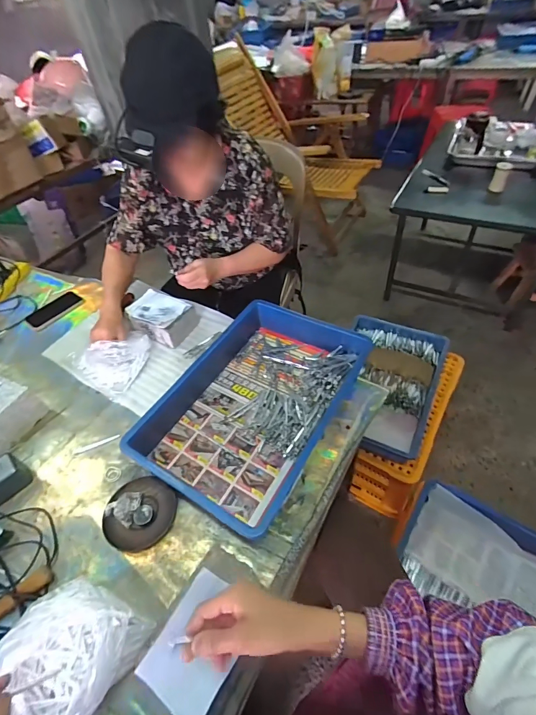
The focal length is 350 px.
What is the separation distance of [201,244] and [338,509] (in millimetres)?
686

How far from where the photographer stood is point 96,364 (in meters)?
0.769

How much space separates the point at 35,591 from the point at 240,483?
0.329m

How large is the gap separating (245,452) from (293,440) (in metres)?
0.089

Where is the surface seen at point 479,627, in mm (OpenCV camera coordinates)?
(203, 259, 339)

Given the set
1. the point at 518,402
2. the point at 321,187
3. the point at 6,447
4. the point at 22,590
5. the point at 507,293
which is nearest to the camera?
the point at 22,590

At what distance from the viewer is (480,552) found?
0.716 metres

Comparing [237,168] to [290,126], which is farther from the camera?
[290,126]

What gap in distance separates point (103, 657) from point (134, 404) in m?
0.407

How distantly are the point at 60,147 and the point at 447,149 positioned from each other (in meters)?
1.444

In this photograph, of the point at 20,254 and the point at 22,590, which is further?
the point at 20,254

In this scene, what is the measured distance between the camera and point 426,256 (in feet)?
4.813

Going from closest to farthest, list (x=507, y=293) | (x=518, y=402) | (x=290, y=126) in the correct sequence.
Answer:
(x=518, y=402)
(x=507, y=293)
(x=290, y=126)

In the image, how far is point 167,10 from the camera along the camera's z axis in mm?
1079

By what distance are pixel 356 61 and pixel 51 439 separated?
88.51 inches

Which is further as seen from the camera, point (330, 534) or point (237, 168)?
point (237, 168)

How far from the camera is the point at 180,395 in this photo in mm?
671

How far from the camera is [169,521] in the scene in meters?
0.568

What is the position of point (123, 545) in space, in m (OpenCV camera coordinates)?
(-0.226, 0.294, 0.551)

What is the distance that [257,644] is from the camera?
0.338 m

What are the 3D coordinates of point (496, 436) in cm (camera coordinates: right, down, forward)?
(71.2, 24.4, 109.9)

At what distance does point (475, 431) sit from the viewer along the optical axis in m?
1.114

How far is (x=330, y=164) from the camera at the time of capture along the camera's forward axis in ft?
6.047
